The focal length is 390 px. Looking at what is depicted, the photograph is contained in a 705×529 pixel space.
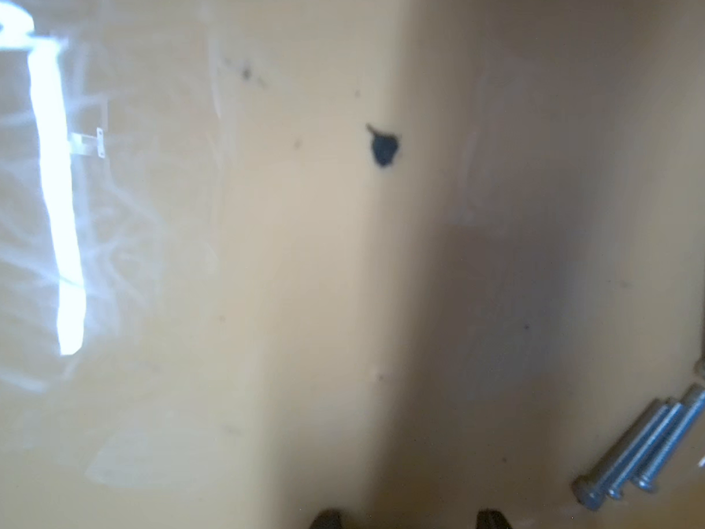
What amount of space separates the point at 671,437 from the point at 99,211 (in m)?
0.141

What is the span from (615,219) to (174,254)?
8.8cm

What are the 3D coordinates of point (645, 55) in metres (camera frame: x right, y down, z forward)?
(0.055, -0.036, 0.070)

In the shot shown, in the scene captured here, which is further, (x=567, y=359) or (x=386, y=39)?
(x=567, y=359)

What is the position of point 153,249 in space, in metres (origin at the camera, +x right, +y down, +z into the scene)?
(-0.033, -0.002, 0.072)

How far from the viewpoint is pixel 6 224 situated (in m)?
0.068

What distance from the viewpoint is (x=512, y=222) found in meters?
0.076

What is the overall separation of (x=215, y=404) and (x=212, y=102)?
0.052 metres

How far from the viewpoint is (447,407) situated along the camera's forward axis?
0.285 feet

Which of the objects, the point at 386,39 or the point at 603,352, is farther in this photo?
the point at 603,352

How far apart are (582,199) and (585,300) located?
0.022m

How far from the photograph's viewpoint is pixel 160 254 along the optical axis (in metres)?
0.072

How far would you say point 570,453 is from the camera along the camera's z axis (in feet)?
0.320

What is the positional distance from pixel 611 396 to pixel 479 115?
0.076 m

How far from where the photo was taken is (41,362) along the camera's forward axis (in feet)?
0.246

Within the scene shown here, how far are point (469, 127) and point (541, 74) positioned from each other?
15 mm

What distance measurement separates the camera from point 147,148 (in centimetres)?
6.7

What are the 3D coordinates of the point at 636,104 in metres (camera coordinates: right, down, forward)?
(0.055, -0.029, 0.072)

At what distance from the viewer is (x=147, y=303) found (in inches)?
2.91

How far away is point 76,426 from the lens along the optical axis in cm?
7.9
